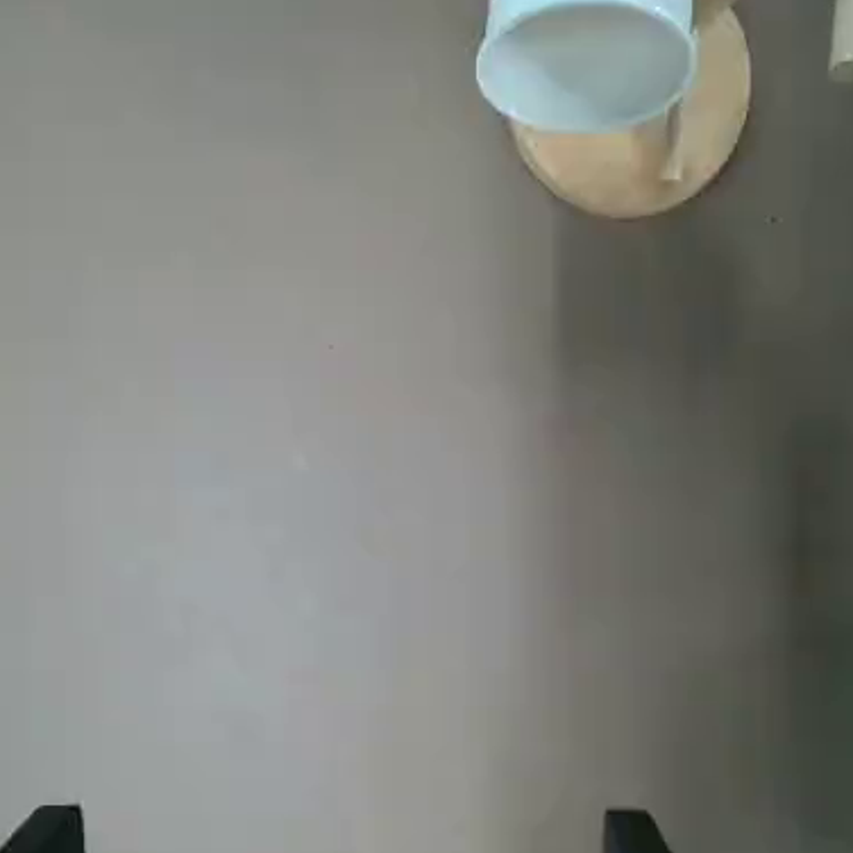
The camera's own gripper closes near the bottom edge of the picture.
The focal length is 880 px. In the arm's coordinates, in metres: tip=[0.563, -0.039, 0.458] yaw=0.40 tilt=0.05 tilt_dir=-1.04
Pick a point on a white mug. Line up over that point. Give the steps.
White mug: pixel (581, 53)
Going straight down, the gripper lands at: (391, 495)
Offset right in the image ~ 0.083 m
Offset up in the image ~ 0.209 m
Image right, in the arm's axes = (cos(yaw), sin(yaw)) = (cos(0.40), sin(0.40)) = (0.921, 0.389)
Image up, in the arm's axes = (-sin(yaw), cos(yaw)) = (-0.389, 0.921)
Move = offset right * image right + offset up * image up = 0.083 * (0.921, 0.389) + 0.209 * (-0.389, 0.921) = (-0.005, 0.225) m
New position = tip + move = (0.563, -0.039) + (-0.005, 0.225) = (0.558, 0.186) m
Length of the move = sqrt((-0.005)**2 + 0.225**2) = 0.225 m
Lined up before the move (within 0.02 m)? 0.225 >= 0.02, so no
